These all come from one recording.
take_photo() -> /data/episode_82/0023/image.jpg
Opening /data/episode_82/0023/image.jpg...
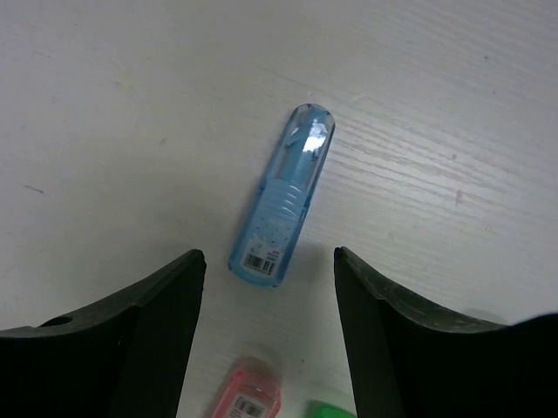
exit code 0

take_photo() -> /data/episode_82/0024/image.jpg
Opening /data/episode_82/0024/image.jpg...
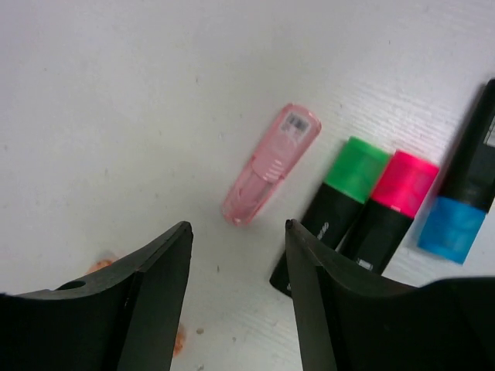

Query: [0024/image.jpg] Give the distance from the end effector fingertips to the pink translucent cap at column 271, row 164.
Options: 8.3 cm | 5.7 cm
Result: 5.7 cm
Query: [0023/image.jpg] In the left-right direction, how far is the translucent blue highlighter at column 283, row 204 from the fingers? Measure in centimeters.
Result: right by 0.7 cm
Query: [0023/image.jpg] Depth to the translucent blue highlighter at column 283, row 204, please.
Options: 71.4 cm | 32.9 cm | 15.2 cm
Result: 15.2 cm
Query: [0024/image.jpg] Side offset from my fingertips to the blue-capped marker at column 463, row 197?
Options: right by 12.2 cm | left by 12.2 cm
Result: right by 12.2 cm
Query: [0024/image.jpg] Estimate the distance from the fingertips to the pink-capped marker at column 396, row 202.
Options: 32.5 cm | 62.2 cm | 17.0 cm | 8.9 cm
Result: 8.9 cm
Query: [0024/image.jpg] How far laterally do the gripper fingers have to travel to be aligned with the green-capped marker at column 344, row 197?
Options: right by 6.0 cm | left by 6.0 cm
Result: right by 6.0 cm
